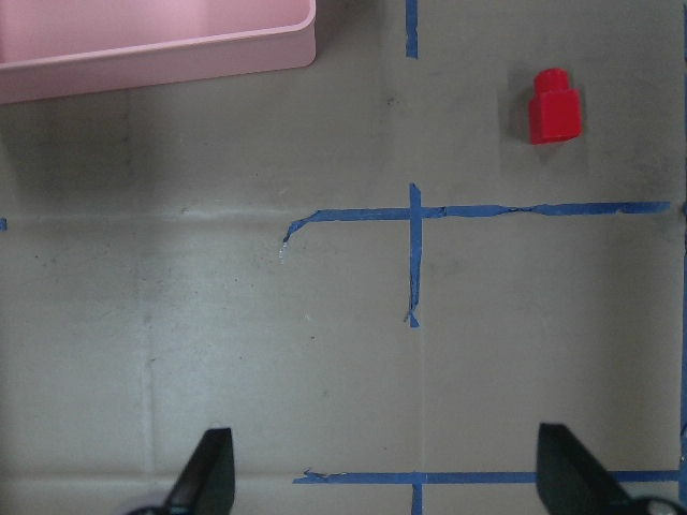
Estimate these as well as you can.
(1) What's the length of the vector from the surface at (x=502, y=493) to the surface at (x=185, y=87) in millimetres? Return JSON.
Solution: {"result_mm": 465}
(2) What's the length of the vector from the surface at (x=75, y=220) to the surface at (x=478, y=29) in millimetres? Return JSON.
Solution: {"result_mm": 397}
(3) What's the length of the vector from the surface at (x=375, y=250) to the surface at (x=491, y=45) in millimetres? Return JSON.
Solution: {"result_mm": 204}
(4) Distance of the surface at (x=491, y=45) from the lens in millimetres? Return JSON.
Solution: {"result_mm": 433}
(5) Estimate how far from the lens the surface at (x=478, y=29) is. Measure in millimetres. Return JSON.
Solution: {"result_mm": 432}
